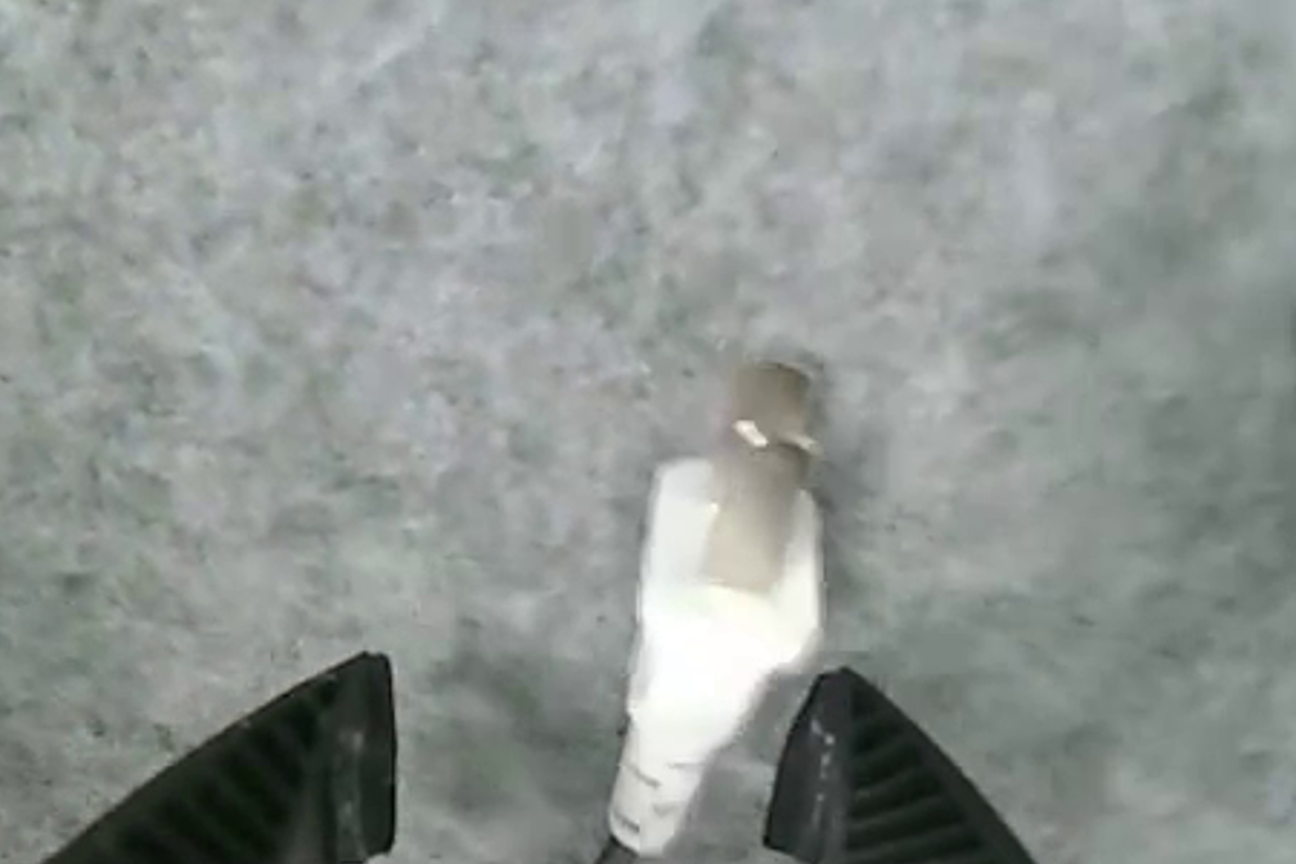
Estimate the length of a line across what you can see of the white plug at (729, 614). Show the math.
Actual size ≈ 4.1 cm
Edges: (710, 764), (761, 367)
Size in pixels = √((761 − 710)² + (764 − 367)²) = 400 px
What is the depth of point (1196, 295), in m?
0.11
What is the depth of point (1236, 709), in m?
0.13
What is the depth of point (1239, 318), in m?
0.11
